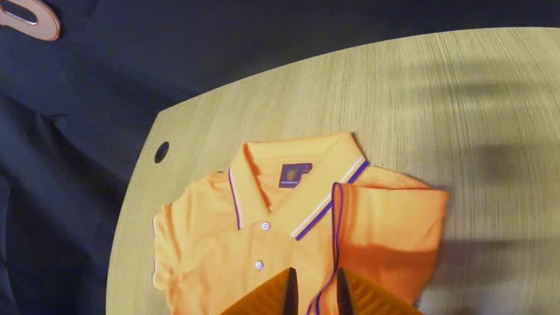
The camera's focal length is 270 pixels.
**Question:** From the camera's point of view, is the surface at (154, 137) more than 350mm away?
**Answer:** yes

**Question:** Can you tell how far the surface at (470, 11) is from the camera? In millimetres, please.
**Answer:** 203mm

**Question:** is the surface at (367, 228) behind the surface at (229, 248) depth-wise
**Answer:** no

